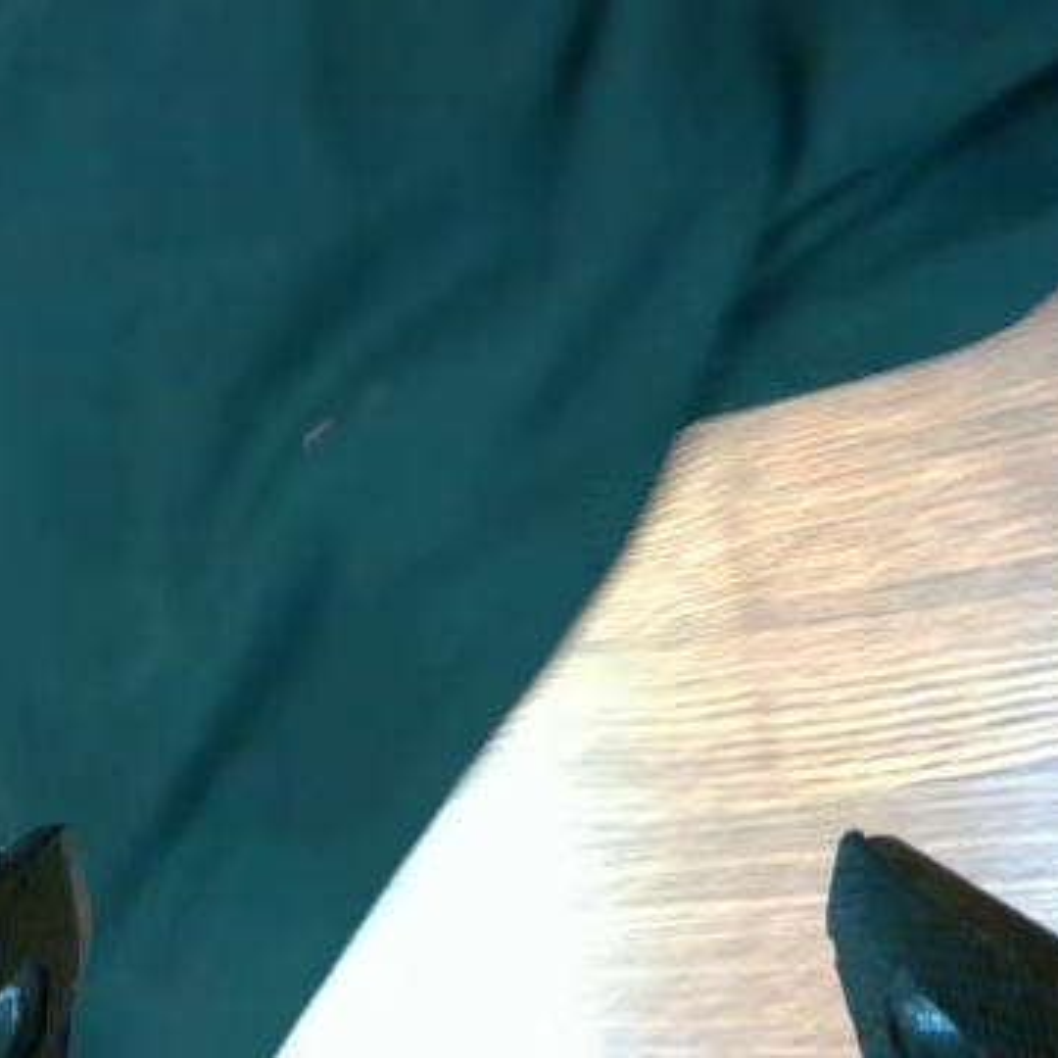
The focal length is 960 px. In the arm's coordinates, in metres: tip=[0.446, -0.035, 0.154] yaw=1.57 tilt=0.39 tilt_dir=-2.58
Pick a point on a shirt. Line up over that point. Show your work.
Shirt: pixel (198, 442)
Spot straight below the gripper: (614, 596)
Offset right in the picture ≈ -0.122 m
Offset up in the picture ≈ 0.040 m
Picture right, in the arm's axes = (cos(yaw), sin(yaw)) = (cos(1.57), sin(1.57)) = (0.001, 1.000)
Picture up, in the arm's axes = (-sin(yaw), cos(yaw)) = (-1.000, 0.001)
Move = offset right · picture right + offset up · picture up = -0.122 · (0.001, 1.000) + 0.040 · (-1.000, 0.001) = (-0.040, -0.122) m
Goal = tip + move = (0.446, -0.035) + (-0.040, -0.122) = (0.406, -0.157) m
Distance to move = √((-0.040)² + (-0.122)²) = 0.128 m
Already lined up (within 0.02 m)? 0.128 ≥ 0.02, so no
